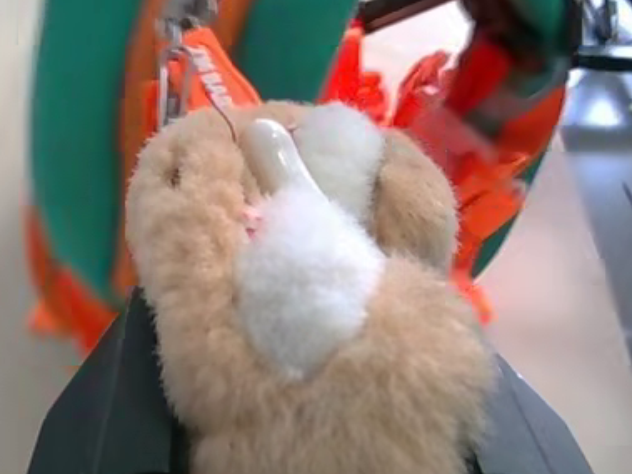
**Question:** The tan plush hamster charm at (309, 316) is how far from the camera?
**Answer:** About 61 millimeters.

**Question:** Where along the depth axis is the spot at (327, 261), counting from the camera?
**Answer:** About 64 millimeters.

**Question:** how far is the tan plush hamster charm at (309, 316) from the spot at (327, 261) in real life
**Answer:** About 6 millimeters.

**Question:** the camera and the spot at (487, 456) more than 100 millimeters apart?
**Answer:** No.

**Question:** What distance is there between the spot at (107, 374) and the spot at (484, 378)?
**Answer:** About 36 millimeters.

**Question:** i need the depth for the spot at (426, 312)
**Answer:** About 65 millimeters.

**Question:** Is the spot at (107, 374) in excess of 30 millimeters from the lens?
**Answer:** Yes.

